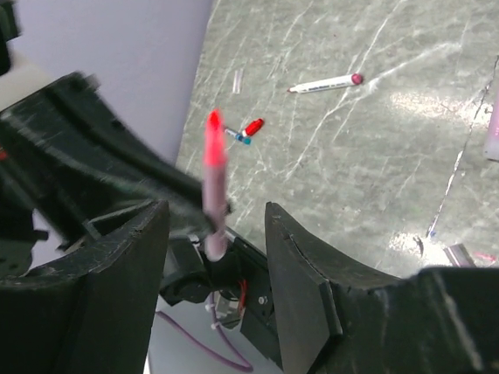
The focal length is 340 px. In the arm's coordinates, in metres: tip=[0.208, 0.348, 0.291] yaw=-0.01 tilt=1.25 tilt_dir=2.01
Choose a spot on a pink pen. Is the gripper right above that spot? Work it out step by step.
Pink pen: at (214, 190)
Where the gripper would land: (465, 216)
Error right in the picture ≈ -0.008 m
Error up in the picture ≈ 0.010 m
Picture right, in the arm's axes = (cos(yaw), sin(yaw)) = (cos(-0.01), sin(-0.01)) = (1.000, -0.010)
Picture up, in the arm's axes = (-sin(yaw), cos(yaw)) = (0.010, 1.000)
Move = error right · picture right + error up · picture up = -0.008 · (1.000, -0.010) + 0.010 · (0.010, 1.000) = (-0.008, 0.010) m
Goal = tip + move = (0.208, 0.348) + (-0.008, 0.010) = (0.200, 0.358) m
Distance to move = √((-0.008)² + 0.010²) = 0.013 m
Lined up (within 0.02 m)? 0.013 < 0.02, so yes
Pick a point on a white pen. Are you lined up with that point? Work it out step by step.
White pen: at (352, 79)
Where the gripper would land: (465, 216)
Error right in the picture ≈ -0.098 m
Error up in the picture ≈ 0.162 m
Picture right, in the arm's axes = (cos(yaw), sin(yaw)) = (cos(-0.01), sin(-0.01)) = (1.000, -0.010)
Picture up, in the arm's axes = (-sin(yaw), cos(yaw)) = (0.010, 1.000)
Move = error right · picture right + error up · picture up = -0.098 · (1.000, -0.010) + 0.162 · (0.010, 1.000) = (-0.096, 0.163) m
Goal = tip + move = (0.208, 0.348) + (-0.096, 0.163) = (0.112, 0.511) m
Distance to move = √((-0.096)² + 0.163²) = 0.189 m
Lined up (within 0.02 m)? 0.189 ≥ 0.02, so no
